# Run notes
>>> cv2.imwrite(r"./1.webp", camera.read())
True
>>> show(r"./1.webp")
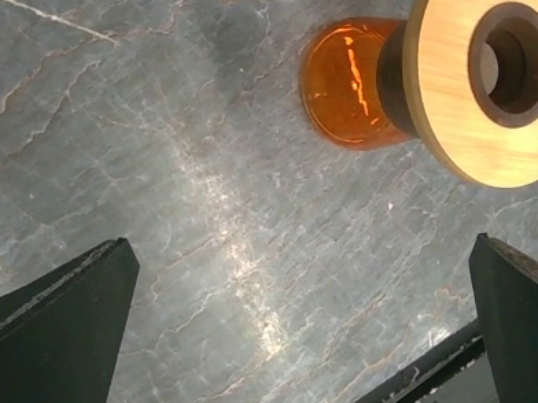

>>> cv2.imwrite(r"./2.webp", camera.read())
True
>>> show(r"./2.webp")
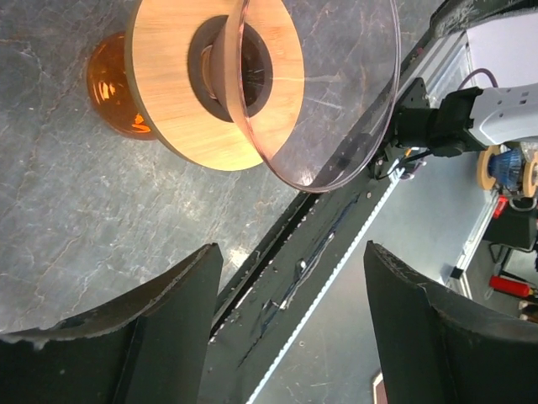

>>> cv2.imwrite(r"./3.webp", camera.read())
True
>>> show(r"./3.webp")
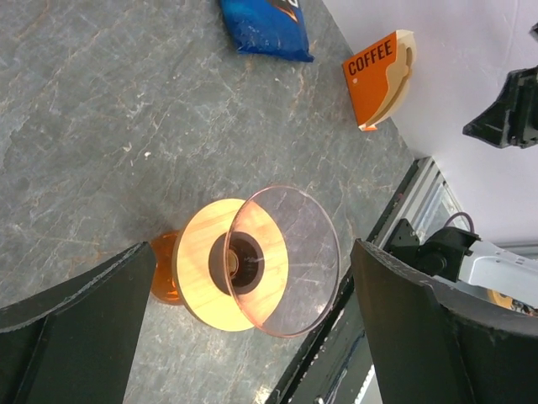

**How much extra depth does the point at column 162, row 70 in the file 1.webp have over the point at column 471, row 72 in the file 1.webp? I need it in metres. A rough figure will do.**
0.08m

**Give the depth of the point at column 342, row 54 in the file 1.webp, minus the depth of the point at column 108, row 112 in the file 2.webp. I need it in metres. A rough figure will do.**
0.05m

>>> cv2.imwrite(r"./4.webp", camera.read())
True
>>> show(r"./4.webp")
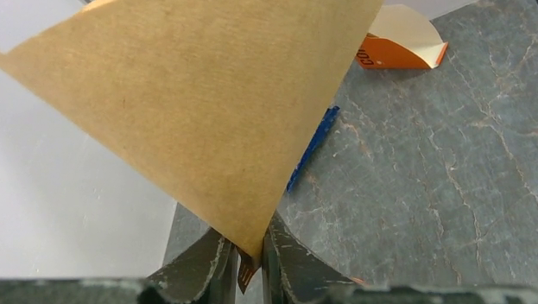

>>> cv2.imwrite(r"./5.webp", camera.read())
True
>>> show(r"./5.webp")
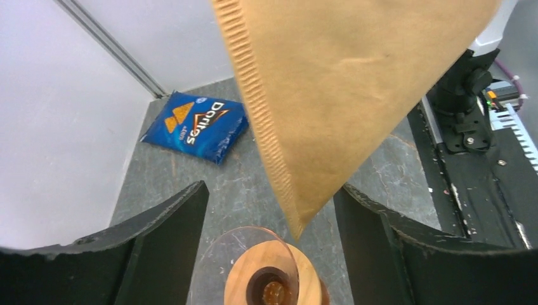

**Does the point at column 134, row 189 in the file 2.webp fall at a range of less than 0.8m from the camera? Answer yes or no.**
yes

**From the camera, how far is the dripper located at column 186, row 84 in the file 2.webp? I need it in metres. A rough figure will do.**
0.20m

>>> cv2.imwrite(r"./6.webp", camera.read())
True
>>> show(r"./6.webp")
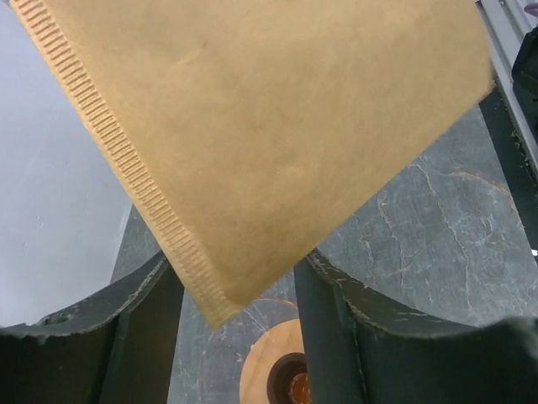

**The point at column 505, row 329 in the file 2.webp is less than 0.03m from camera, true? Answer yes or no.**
no

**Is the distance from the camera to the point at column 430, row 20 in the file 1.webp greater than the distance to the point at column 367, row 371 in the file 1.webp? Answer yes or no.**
no

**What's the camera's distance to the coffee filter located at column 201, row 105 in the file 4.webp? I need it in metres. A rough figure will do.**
0.11m

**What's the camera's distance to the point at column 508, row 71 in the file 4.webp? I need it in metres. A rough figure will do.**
0.54m

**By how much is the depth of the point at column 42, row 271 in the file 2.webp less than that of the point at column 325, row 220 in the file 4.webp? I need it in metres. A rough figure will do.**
0.28m

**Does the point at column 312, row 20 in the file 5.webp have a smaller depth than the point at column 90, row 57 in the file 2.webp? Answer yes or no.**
yes

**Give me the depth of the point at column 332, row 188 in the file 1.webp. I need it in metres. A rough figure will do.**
0.41m

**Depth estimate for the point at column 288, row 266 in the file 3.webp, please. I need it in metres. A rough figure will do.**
0.36m

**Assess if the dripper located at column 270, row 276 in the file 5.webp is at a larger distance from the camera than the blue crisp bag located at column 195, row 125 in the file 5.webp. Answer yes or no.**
no

